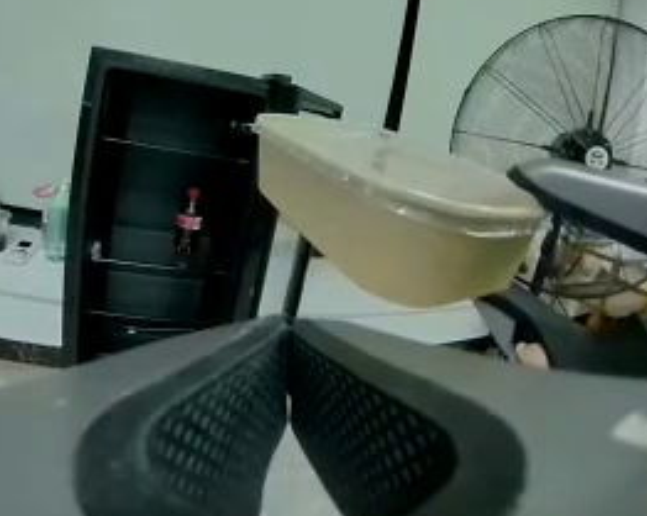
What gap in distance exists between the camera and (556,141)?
102.0 centimetres

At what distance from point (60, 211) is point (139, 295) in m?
0.36

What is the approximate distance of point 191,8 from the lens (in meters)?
0.97

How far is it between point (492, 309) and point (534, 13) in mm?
2053

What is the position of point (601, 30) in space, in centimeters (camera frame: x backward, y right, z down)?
(-85.6, 86.4, -60.1)

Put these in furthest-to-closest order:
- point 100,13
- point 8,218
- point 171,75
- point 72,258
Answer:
point 8,218 > point 100,13 > point 72,258 > point 171,75

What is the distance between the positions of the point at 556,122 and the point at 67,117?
1.55 metres

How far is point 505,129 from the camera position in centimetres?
101.0

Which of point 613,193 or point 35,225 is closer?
point 613,193

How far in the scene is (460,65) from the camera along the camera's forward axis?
1436mm

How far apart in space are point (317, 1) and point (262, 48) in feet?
0.91

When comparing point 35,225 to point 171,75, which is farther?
point 35,225

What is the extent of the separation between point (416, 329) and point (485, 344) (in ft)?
1.71

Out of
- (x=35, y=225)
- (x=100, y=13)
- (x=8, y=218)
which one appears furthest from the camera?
(x=35, y=225)

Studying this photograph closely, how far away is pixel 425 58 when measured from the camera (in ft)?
4.45

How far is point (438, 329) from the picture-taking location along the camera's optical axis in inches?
68.99

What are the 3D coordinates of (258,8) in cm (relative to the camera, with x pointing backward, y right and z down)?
(-104.8, -21.0, -83.1)

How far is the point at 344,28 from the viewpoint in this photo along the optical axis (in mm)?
1192

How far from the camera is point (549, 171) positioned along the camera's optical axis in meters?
0.15

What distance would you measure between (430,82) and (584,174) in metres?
1.47

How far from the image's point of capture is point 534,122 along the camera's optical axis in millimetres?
1003

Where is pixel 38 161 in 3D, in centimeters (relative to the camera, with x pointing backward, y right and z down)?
(-99.3, -93.6, -26.2)

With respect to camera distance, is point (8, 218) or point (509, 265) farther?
point (8, 218)
